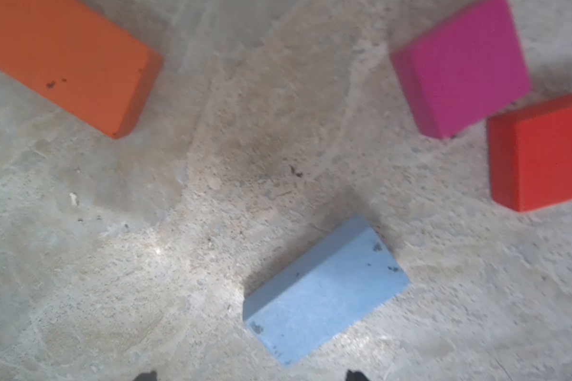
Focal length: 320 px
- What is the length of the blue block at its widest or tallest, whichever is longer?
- 5.9 cm
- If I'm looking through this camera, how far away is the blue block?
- 12.0 cm
